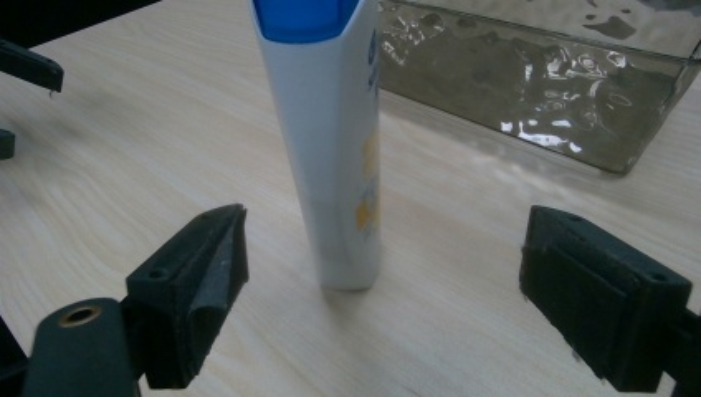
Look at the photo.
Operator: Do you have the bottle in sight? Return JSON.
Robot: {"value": true}
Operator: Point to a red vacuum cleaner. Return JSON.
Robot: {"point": null}
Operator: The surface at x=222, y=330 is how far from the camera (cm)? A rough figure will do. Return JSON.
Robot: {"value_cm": 18}
